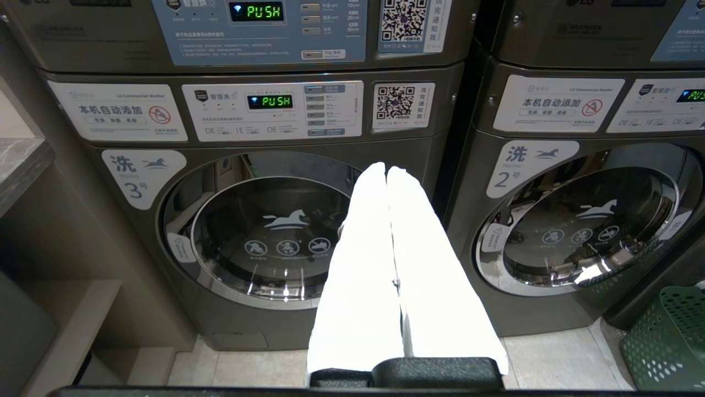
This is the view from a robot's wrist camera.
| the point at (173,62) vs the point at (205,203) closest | The point at (173,62) |
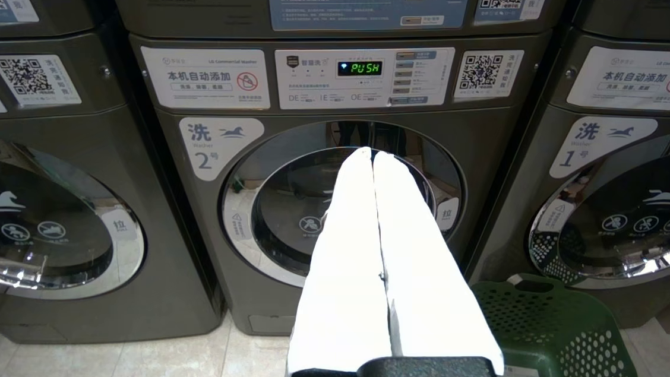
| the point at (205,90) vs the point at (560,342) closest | The point at (205,90) |
